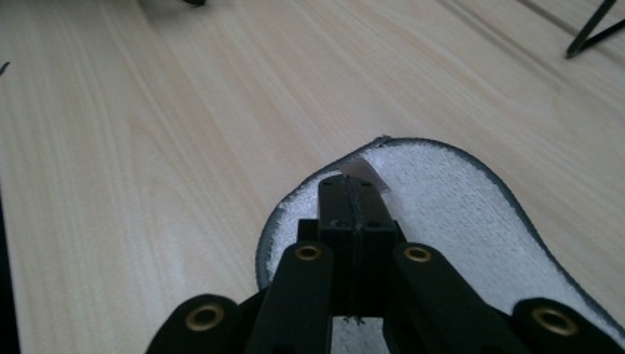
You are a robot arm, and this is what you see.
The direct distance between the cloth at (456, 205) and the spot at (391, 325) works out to 2 in.
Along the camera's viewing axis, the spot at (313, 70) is 7 in out.
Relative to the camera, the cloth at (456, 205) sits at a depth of 4 in.
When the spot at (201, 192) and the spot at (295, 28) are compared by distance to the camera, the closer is the spot at (201, 192).
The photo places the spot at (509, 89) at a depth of 6 in.
